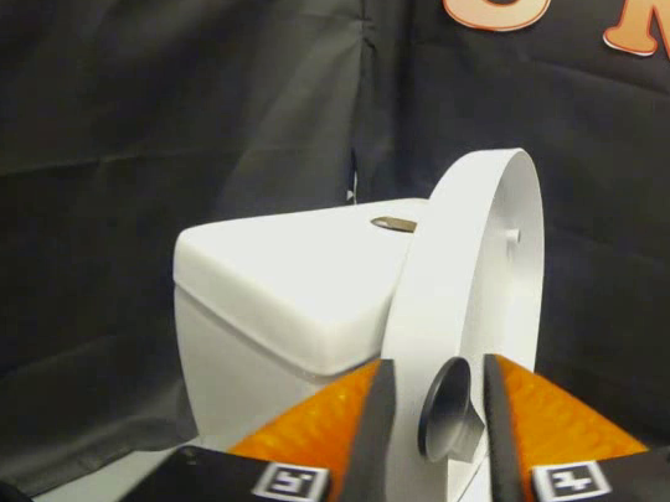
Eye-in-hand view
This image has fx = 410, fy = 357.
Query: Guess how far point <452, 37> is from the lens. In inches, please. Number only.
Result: 39.3
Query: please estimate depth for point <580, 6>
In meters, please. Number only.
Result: 0.725
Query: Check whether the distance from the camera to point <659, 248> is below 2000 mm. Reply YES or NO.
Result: YES
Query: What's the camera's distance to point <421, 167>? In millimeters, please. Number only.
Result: 1164
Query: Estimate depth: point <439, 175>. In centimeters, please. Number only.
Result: 112.6
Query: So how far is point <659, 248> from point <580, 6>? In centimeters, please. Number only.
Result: 77.2
